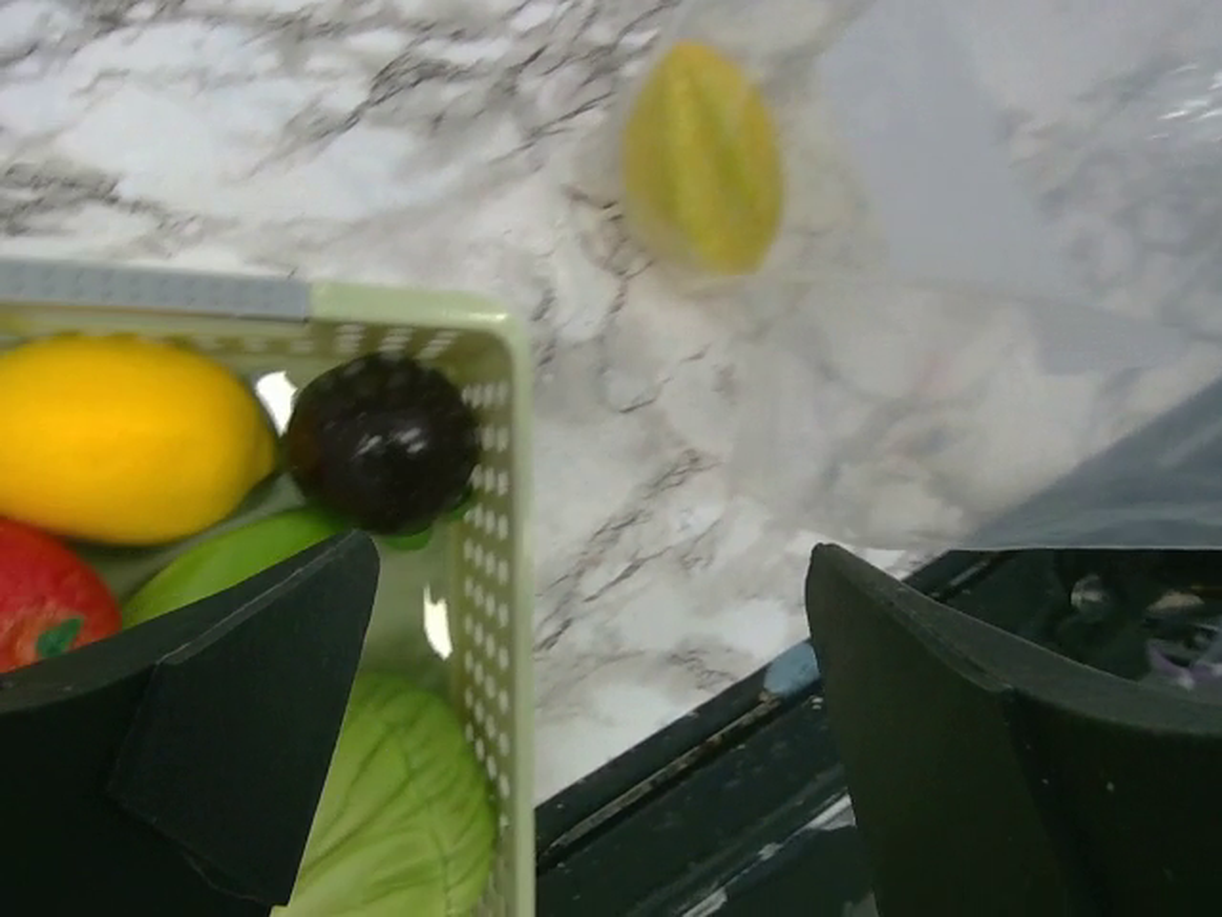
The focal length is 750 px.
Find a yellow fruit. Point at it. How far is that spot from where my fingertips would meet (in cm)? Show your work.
Where the fingertips would meet: at (584, 562), depth ≈ 14.9 cm
Yellow fruit: at (134, 440), depth ≈ 21.4 cm
Ahead = object depth − fingertip depth = 21.4 − 14.9 = 6.5 cm
Right of the fingertips ≈ -13.2 cm
Down from the fingertips ≈ -2.7 cm
Straight-line distance = √(ahead² + right² + down²) = √(6.5² + (-13.2)² + (-2.7)²) = 15.0 cm
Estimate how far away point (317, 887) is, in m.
0.21
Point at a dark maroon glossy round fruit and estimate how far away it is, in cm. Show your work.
Location: (384, 434)
Edges: (295, 409), (470, 475)
Size in the image = √((470 − 295)² + (475 − 409)²) = 187 px
Real size ≈ 6.0 cm
Distance = focal length × real size / size in the image = 750 × 6.0 / 187 = 24.1 cm
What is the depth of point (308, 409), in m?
0.24
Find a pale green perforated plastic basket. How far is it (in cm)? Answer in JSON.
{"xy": [270, 325], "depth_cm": 22.0}
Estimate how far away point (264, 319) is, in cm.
21.3
